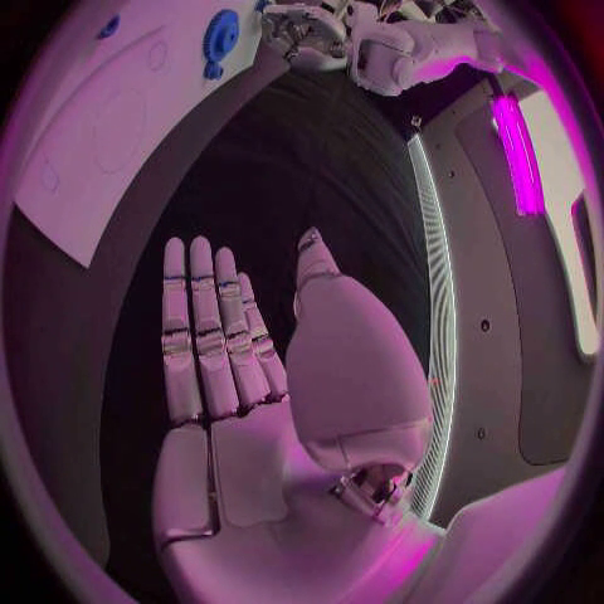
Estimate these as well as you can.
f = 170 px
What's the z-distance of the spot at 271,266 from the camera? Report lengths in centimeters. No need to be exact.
59 cm
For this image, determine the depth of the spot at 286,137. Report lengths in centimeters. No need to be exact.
70 cm
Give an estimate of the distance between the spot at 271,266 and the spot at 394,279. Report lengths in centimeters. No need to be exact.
75 cm
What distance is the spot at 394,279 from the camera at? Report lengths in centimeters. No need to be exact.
92 cm
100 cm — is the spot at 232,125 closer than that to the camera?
yes
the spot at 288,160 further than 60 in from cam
no
